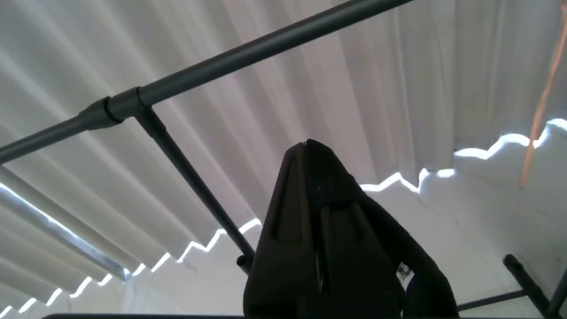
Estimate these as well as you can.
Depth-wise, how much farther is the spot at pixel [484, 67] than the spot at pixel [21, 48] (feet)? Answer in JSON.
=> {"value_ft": 1.0}
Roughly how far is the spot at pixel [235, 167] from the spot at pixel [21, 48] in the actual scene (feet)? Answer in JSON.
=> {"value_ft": 2.5}
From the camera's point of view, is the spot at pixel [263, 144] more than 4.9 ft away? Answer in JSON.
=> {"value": false}
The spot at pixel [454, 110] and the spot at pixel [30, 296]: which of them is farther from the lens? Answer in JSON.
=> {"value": "spot at pixel [30, 296]"}
